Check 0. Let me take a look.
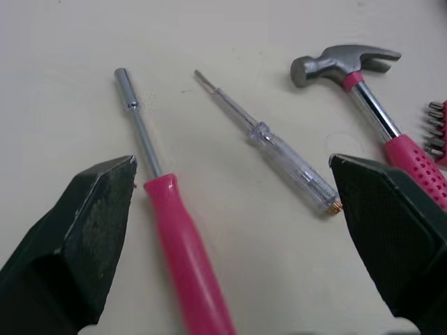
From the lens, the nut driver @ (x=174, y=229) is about 12.4 cm away.
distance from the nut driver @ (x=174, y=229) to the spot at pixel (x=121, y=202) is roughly 4.6 cm
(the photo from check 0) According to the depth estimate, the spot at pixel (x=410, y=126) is 17.4 cm from the camera.
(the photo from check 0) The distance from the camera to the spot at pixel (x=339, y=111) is 17.6 cm.
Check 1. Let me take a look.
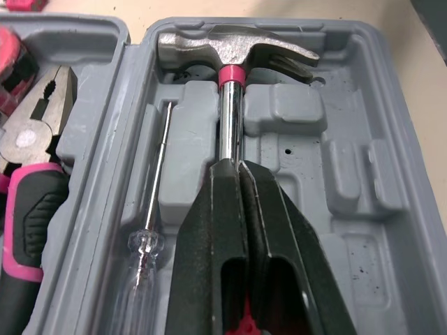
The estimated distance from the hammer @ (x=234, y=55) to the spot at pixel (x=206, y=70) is 2.4 cm.
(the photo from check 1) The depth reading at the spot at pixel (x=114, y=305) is 9.1 cm.
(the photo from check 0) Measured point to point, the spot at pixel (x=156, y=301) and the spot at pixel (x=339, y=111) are 15.4 cm apart.
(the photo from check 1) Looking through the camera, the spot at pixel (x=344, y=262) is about 9.4 cm away.
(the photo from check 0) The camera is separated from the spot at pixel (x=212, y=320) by 11.0 cm.
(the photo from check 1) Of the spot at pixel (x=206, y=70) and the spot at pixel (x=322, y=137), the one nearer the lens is the spot at pixel (x=322, y=137).
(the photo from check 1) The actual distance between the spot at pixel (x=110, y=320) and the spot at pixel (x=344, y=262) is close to 8.1 cm.
